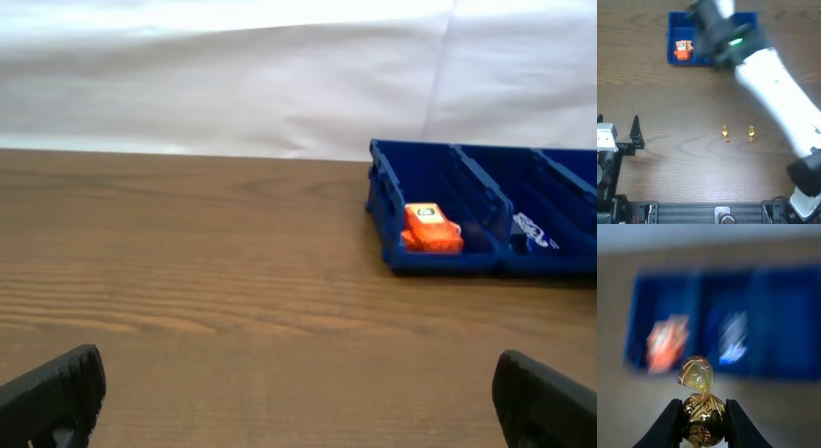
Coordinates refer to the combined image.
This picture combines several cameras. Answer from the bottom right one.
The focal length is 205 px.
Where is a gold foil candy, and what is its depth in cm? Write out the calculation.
Pixel: (696, 374)
Endpoints: (684, 402), (720, 400)
Size in pixels = √((720 - 684)² + (402 - 400)²) = 36 px
True size ≈ 1.5 cm
Depth = focal length · true size / size in pixels = 205 · 1.5 / 36 = 8.5 cm
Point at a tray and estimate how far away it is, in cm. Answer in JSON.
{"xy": [790, 323], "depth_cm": 35.1}
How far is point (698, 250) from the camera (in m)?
0.421
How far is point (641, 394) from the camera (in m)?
0.359
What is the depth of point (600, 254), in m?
0.454
